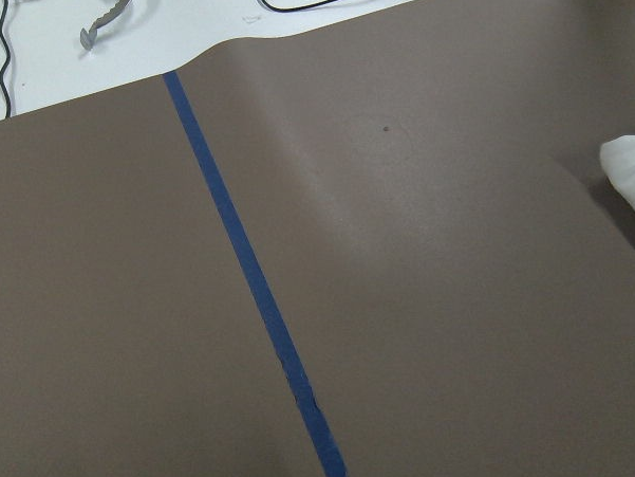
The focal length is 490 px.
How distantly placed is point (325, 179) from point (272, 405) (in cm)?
14.4

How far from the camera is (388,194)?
12.24 inches

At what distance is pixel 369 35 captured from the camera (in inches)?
15.32

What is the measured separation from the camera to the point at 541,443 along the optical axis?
23.5 cm

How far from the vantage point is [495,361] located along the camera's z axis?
0.256 m

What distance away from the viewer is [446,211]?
0.304 metres

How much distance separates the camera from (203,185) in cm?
31.5

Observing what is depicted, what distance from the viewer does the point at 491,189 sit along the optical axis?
313mm

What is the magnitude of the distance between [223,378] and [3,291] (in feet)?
0.454

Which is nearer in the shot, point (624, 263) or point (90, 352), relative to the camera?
point (90, 352)

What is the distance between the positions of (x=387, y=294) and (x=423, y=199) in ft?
0.231

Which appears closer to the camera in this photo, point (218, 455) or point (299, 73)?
point (218, 455)

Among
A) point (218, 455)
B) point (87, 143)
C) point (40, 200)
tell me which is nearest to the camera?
point (218, 455)

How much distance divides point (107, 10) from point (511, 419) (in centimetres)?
59.5

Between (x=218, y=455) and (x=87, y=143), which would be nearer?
(x=218, y=455)

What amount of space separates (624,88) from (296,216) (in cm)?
26.3

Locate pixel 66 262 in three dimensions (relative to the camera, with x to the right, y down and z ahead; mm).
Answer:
(-147, 14, 287)

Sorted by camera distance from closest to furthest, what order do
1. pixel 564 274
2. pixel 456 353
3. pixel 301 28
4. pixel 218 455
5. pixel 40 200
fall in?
1. pixel 218 455
2. pixel 456 353
3. pixel 564 274
4. pixel 40 200
5. pixel 301 28

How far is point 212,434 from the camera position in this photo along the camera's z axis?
9.40 inches

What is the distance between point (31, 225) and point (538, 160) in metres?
0.324

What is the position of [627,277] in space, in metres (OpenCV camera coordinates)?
(0.177, 0.022, 0.280)

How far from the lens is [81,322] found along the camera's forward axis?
0.881ft

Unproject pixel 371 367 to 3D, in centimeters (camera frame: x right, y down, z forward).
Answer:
(2.8, 6.7, 25.5)
